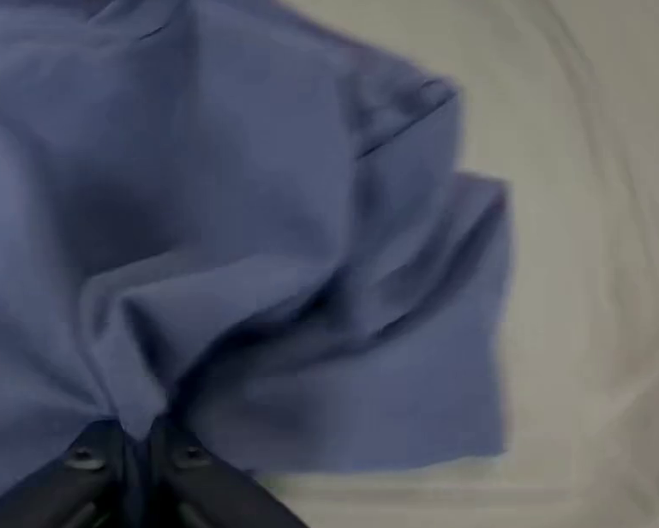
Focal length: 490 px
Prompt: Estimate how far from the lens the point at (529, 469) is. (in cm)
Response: The camera is 17.7 centimeters from the point at (529, 469).

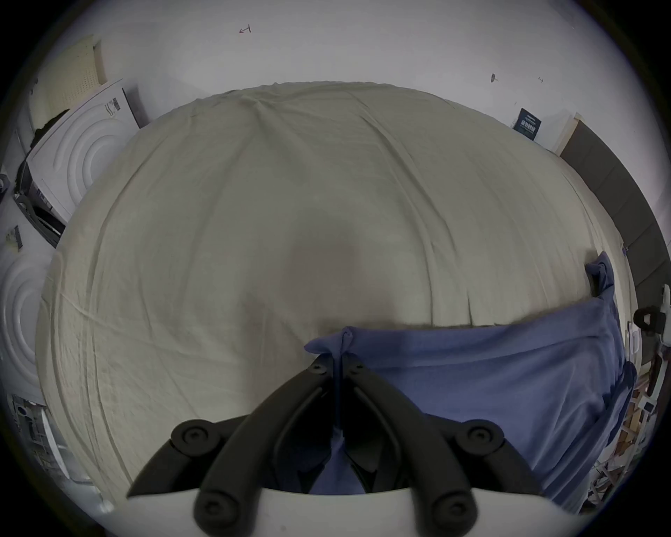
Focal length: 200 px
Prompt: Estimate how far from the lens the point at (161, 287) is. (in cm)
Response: The camera is 12.5 centimeters from the point at (161, 287).

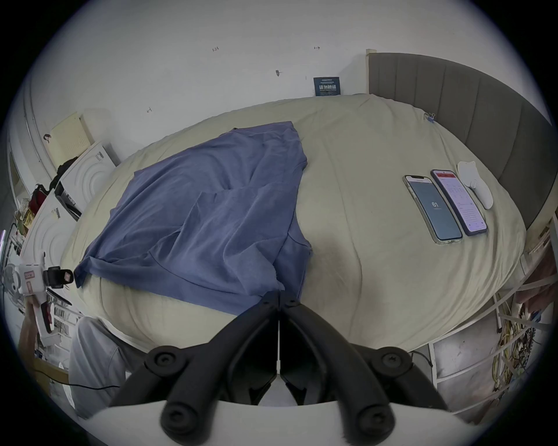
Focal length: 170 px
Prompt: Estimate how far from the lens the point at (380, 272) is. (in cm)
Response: The camera is 16.3 centimeters from the point at (380, 272).

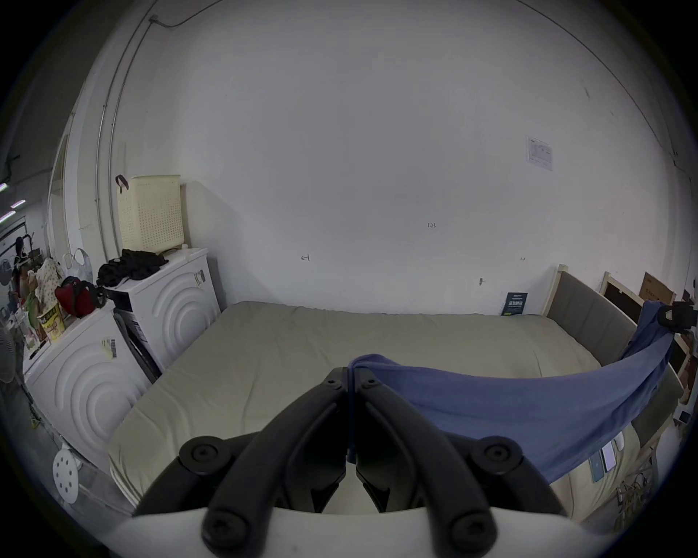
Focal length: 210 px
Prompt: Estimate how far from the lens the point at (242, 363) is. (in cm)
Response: The camera is 69.2 centimeters from the point at (242, 363).

